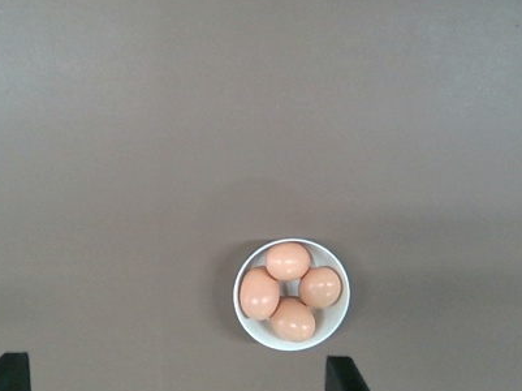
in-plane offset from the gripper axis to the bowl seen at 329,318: Right: 13.4 cm, then down: 12.3 cm
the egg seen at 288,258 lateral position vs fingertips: Right: 8.7 cm
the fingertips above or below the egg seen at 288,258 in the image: Below
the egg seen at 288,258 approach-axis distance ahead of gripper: 33.7 cm
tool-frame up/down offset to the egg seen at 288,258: Down: 5.5 cm
